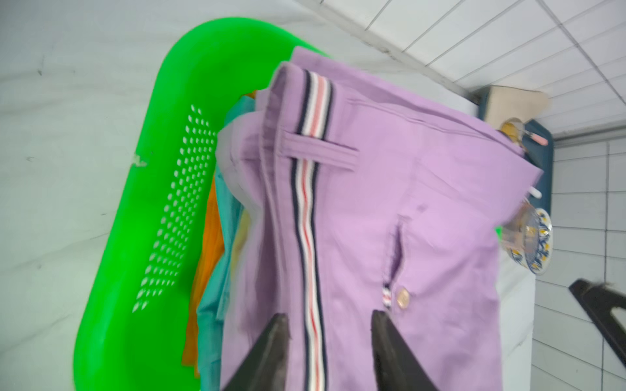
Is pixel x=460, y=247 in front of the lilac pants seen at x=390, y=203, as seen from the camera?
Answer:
no
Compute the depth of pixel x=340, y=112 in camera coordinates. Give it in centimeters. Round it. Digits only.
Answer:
13
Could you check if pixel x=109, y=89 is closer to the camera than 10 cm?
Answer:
no
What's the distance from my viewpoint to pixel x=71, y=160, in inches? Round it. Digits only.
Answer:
7
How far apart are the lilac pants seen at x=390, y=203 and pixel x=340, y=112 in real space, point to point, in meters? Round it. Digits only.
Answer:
0.07
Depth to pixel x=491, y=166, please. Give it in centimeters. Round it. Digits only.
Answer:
21
